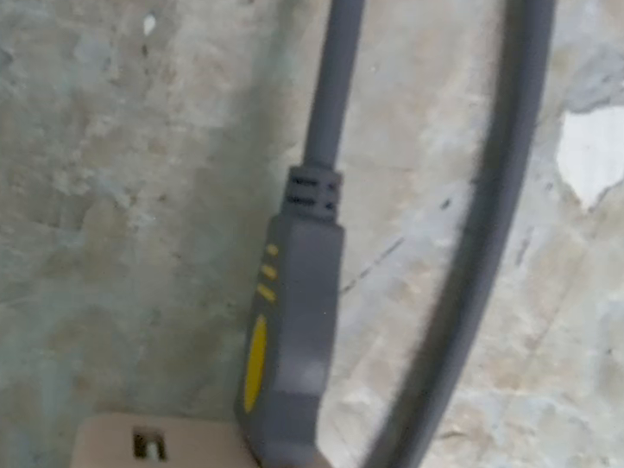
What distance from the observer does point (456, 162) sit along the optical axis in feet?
0.358

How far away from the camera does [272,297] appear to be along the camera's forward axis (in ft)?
0.282

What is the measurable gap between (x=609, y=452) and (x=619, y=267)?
0.034 metres

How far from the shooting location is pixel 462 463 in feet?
0.376

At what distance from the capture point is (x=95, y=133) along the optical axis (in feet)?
0.297

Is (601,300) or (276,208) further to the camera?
(601,300)

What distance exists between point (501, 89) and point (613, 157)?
24 mm

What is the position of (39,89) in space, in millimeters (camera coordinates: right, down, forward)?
(-44, -22, 88)

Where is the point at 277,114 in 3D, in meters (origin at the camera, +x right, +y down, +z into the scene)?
(-0.007, -0.018, 0.099)

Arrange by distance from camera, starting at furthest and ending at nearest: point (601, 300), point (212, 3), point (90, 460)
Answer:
point (601, 300), point (212, 3), point (90, 460)

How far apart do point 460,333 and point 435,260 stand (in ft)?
0.043

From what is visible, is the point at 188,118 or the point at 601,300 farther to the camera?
the point at 601,300

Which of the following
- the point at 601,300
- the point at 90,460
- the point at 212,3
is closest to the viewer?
the point at 90,460

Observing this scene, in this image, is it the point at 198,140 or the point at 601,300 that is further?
the point at 601,300

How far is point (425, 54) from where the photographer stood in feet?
0.347

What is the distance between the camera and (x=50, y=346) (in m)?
0.091

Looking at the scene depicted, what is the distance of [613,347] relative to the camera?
12.1 centimetres

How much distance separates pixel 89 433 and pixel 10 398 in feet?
0.068

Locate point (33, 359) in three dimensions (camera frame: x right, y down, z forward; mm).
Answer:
(-47, 20, 90)

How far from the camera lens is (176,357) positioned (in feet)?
0.316

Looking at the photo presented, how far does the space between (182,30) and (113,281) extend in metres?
0.040

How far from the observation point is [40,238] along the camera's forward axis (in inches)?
3.51

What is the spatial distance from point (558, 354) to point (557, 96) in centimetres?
4.3
